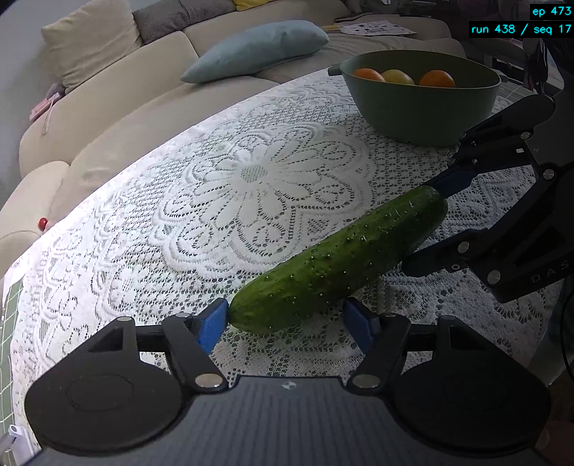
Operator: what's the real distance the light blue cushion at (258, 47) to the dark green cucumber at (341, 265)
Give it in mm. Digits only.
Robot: 749
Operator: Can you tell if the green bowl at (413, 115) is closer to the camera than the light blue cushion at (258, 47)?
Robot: yep
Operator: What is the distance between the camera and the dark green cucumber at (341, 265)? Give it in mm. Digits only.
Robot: 140
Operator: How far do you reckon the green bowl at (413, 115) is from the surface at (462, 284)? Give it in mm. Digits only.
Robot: 159
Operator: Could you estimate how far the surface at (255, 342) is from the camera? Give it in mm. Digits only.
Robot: 164
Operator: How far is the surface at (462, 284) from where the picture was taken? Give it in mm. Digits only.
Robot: 151
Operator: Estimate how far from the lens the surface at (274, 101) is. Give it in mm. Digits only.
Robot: 449
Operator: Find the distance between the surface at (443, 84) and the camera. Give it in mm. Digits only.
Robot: 226
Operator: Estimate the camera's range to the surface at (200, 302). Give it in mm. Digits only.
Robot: 195
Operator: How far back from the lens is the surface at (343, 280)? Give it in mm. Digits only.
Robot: 141
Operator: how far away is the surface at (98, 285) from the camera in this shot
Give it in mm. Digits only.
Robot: 237
